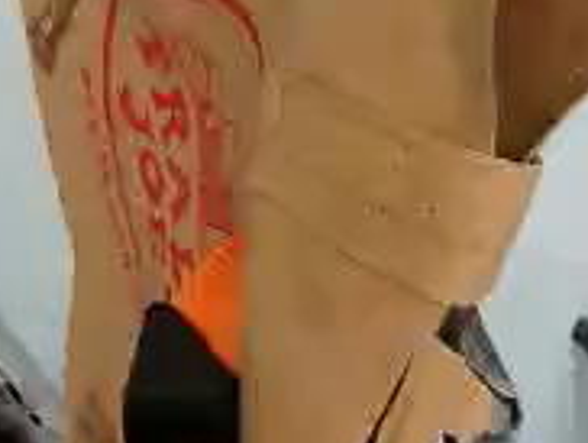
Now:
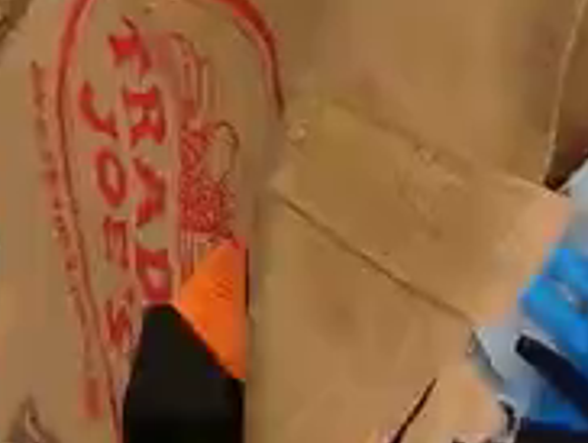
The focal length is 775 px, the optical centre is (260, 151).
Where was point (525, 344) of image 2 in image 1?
out of view
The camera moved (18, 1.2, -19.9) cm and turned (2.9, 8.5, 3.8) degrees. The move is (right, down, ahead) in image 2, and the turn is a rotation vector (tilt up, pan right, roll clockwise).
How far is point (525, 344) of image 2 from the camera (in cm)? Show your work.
Same point in image 1: out of view, so can't triangulate
Depth by eye ≈ 143.8 cm
